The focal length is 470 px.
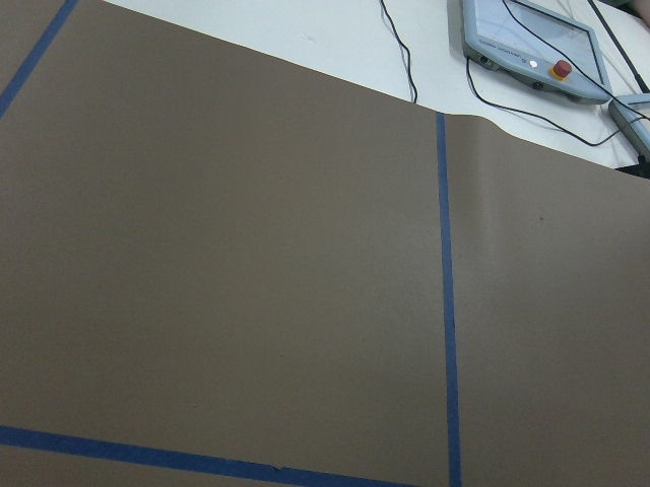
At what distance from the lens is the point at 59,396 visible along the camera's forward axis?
0.963ft

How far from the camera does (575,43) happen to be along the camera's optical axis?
89.6cm

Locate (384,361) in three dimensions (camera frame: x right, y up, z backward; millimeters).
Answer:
(47, -91, -374)

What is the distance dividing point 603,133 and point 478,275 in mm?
560

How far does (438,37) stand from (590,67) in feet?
0.99

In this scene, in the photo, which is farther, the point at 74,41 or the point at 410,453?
the point at 74,41

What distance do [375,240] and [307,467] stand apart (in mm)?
198

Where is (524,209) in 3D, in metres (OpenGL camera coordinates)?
(0.215, 0.040, -0.511)

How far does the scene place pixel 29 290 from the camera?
0.32 meters

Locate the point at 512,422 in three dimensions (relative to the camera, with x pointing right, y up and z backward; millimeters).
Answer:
(152, -143, -383)

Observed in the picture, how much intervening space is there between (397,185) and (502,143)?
165 mm

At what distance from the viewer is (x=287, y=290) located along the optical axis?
1.238ft

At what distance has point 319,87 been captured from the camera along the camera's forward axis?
19.83 inches

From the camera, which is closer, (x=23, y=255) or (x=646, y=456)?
(x=23, y=255)

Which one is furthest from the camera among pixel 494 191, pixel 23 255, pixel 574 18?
pixel 574 18

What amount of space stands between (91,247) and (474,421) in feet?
1.05

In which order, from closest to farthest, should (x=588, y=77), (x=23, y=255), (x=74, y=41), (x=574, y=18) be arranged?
(x=23, y=255), (x=74, y=41), (x=588, y=77), (x=574, y=18)

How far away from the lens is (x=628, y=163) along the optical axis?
802mm

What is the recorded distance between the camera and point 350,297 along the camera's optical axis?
0.39 metres

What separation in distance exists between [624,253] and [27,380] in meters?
0.58

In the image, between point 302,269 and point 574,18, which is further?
point 574,18

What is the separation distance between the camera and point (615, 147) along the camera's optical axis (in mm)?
817

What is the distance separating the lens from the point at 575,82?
0.82m
